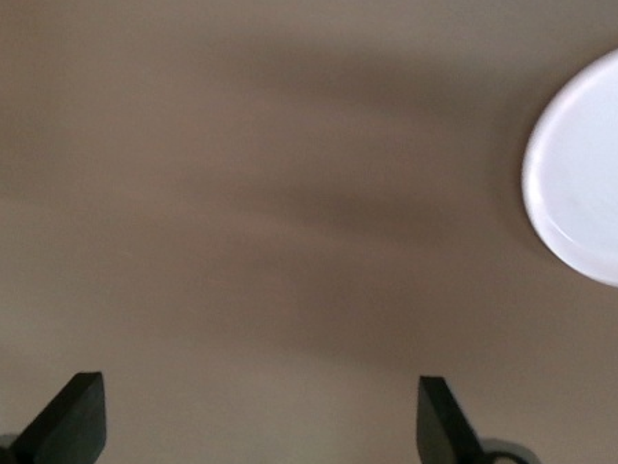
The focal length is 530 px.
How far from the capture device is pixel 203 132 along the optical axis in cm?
42.8

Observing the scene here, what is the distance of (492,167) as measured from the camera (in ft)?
1.328

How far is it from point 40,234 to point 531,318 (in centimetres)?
44.8

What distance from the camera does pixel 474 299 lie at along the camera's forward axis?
0.456 meters

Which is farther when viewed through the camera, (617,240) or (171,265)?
(171,265)

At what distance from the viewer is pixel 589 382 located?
474mm

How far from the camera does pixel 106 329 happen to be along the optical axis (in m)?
0.534

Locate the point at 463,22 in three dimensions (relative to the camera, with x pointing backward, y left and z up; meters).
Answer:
(-0.363, -0.108, 0.146)

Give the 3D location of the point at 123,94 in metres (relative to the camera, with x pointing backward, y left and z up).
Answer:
(-0.424, 0.151, 0.112)

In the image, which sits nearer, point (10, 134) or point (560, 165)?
point (560, 165)

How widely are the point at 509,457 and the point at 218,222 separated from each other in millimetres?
375

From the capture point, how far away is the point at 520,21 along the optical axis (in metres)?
0.358

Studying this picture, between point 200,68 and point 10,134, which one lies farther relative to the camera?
point 10,134

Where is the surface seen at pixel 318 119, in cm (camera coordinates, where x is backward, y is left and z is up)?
(-40.9, -0.7, 8.8)

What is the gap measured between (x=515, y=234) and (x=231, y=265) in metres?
0.240

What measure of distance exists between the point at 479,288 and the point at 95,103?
354 millimetres

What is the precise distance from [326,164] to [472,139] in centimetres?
11.3

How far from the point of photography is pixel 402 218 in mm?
434

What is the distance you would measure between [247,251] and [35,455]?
1.168 feet

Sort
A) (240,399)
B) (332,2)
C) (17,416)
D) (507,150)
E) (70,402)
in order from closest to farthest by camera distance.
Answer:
(70,402), (332,2), (507,150), (240,399), (17,416)

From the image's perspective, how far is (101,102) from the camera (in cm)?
43.0

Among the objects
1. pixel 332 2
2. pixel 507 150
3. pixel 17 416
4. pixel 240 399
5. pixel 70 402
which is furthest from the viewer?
pixel 17 416

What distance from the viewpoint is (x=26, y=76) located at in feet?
1.411
